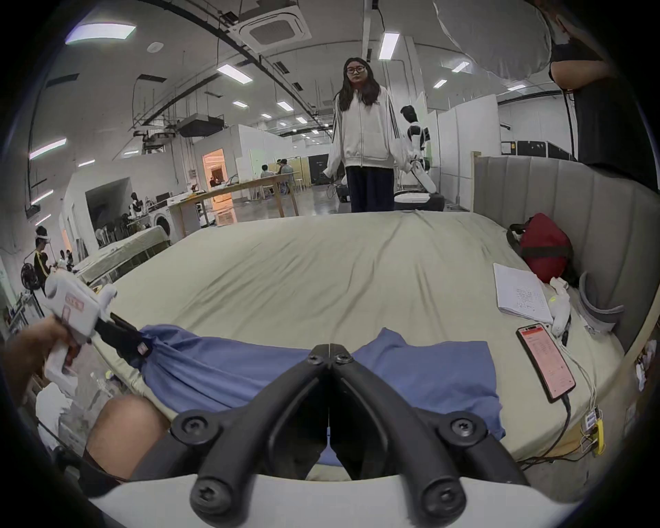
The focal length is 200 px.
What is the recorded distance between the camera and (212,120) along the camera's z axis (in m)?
4.811

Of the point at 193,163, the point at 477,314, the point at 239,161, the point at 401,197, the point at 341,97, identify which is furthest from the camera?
the point at 193,163

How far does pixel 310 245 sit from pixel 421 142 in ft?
7.429

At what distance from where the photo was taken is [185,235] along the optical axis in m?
2.322

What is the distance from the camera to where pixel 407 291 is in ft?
1.309

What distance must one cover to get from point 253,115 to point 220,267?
8524 millimetres

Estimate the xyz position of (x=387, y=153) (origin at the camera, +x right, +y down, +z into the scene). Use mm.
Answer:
(382, -740, 1131)

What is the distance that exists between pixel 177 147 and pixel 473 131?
9.039 meters

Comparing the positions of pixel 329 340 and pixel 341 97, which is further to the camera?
pixel 341 97

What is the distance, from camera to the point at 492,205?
28.72 inches

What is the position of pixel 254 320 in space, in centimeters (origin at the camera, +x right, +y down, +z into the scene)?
(-15.3, 11.3, 36.4)

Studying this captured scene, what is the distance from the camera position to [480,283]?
1.256ft

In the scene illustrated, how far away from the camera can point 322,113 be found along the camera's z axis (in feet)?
21.746

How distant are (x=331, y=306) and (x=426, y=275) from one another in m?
0.249

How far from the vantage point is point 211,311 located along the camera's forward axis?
1.287ft

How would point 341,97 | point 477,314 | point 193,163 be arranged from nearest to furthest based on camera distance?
point 477,314
point 341,97
point 193,163

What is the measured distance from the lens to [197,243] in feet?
3.253

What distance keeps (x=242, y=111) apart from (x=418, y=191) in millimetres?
7696

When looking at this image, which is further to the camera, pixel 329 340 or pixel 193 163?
pixel 193 163

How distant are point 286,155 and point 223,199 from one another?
305.7 centimetres

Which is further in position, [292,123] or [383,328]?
[292,123]

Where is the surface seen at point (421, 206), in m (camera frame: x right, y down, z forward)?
(1.160, -0.731, 2.228)

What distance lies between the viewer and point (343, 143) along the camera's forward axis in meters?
1.212
